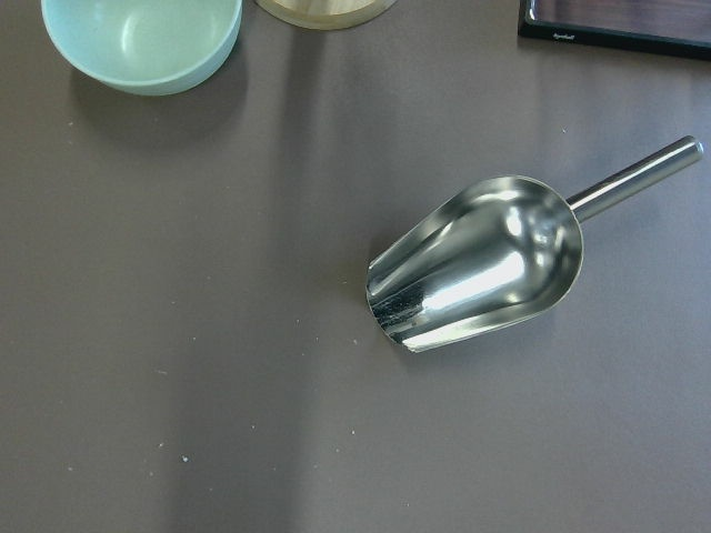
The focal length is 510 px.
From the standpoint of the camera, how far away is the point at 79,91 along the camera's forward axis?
15.41 inches

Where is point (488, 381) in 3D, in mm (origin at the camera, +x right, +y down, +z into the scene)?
(93, 83, 364)

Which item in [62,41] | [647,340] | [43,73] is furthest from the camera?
[43,73]

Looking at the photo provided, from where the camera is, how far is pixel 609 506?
0.353m

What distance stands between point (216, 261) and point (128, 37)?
7.21 inches

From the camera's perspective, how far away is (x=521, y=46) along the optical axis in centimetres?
40.1

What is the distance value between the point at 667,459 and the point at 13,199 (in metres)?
0.506

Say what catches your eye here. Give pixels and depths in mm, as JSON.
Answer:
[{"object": "metal scoop", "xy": [478, 261], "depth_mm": 349}]

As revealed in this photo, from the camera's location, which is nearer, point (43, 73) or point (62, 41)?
point (62, 41)

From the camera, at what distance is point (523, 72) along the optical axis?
1.305 ft

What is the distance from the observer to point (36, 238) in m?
0.375

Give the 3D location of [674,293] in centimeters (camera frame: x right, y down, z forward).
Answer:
(23.2, 2.1, 37.4)

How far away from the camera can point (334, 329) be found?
36.9cm

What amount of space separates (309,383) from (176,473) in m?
0.109

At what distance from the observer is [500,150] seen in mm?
389

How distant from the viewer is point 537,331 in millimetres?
370

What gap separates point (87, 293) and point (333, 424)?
0.200m

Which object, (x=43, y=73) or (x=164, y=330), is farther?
(x=43, y=73)
